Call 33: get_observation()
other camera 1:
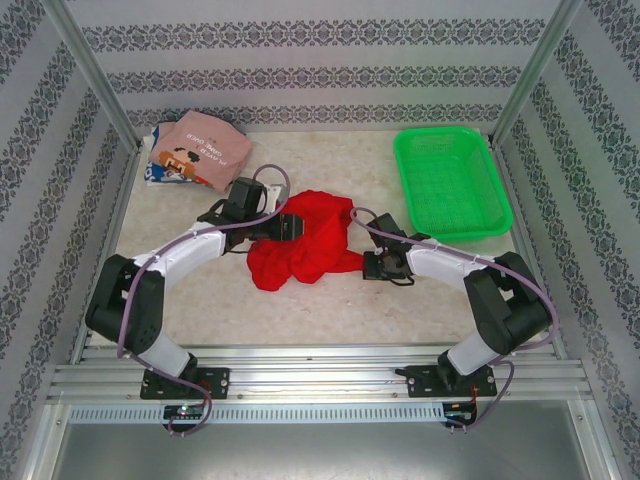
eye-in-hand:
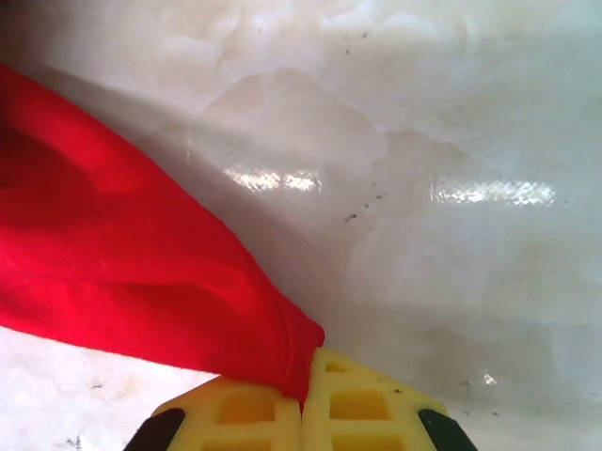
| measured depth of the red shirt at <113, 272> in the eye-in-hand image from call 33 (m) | 0.09 |
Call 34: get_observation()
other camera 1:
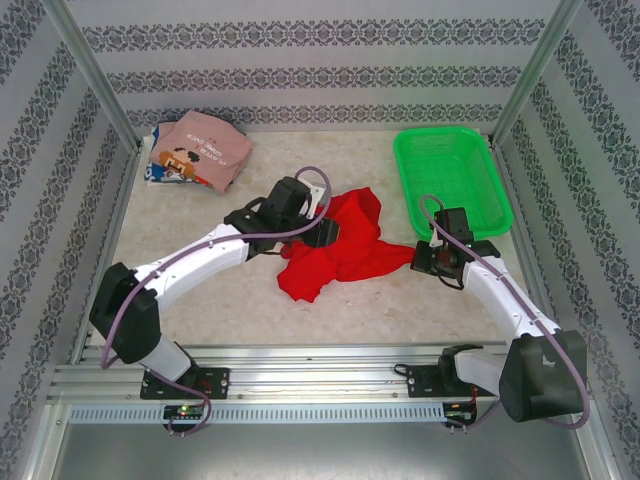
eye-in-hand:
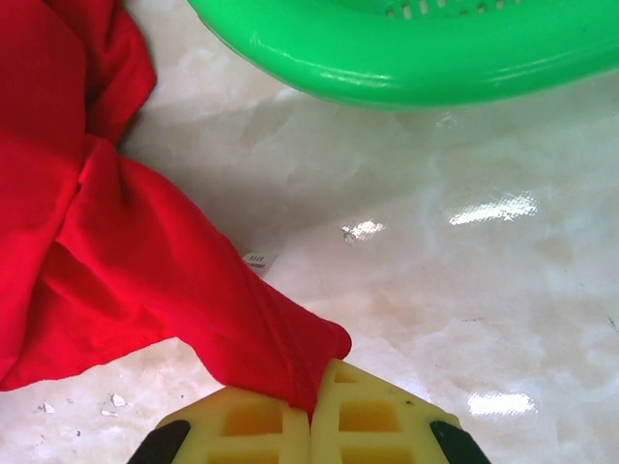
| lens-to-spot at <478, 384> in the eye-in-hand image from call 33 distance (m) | 0.09 |
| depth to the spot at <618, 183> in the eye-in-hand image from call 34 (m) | 0.14 |
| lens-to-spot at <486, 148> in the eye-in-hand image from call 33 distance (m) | 0.08 |
